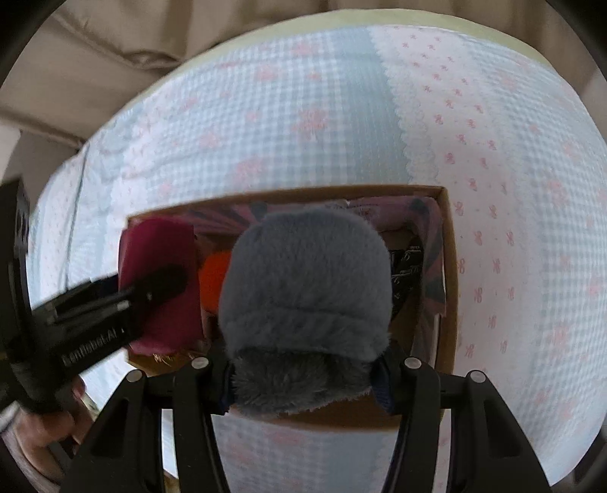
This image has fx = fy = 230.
How far away from the viewer does the point at (x=448, y=171) sit? Roughly is fine. Use a full sentence.

The camera sees the point at (x=448, y=171) at a depth of 202 mm.

Along the camera's optical axis, how much farther is the point at (x=136, y=201) than the point at (x=316, y=283)? Roughly is fine. Use a full sentence.

The point at (x=136, y=201) is more remote from the camera than the point at (x=316, y=283) by 270 mm.

At what distance from the camera does the point at (x=209, y=186) appear? Roughly is fine. Use a full sentence.

The point at (x=209, y=186) is at a depth of 287 mm.

I want to know how far the point at (x=256, y=140) is from the camera. Roughly is fine. Use a full sentence.

Relative to the camera, the point at (x=256, y=140) sits at a depth of 273 mm.

